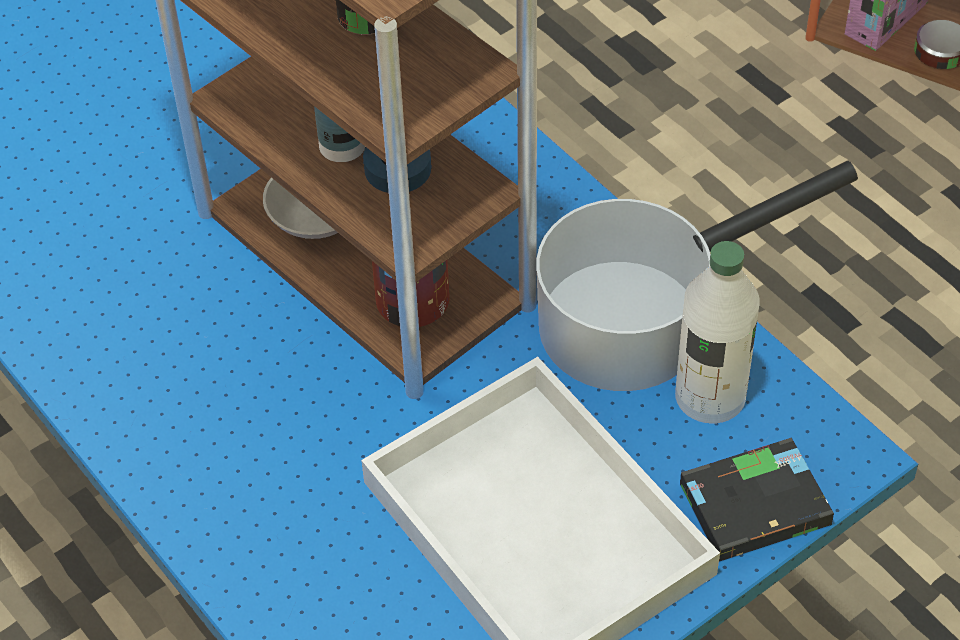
The camera is separated from the box at (756, 499) by 1.83 m.
The camera sees the bottle at (717, 338) at a depth of 1.80 m.
The tray at (539, 514) sits 1.85 m from the camera.
Looking through the camera, the surface at (724, 559) is about 1.81 m away.
Along the camera's viewing axis, the pot at (637, 281) is 2.02 m out.
